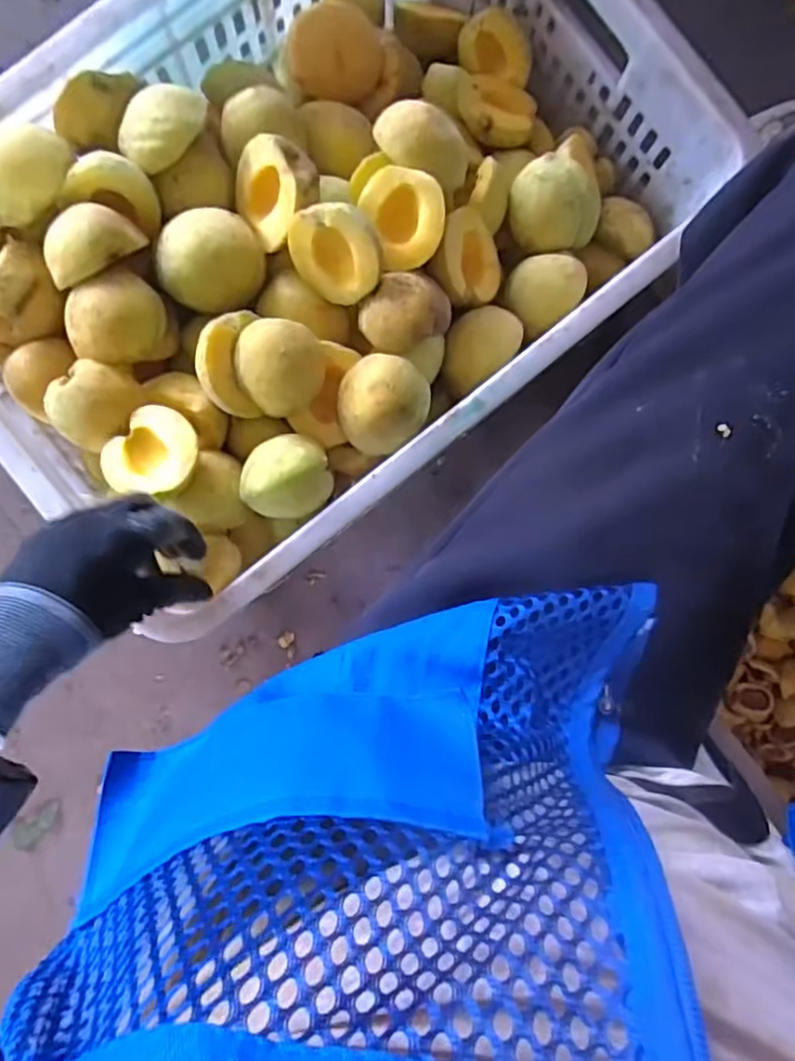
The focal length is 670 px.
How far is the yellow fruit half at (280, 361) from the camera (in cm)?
43.7
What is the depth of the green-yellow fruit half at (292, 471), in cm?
44.1
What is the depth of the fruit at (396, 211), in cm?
45.0
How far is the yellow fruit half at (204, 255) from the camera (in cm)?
44.8
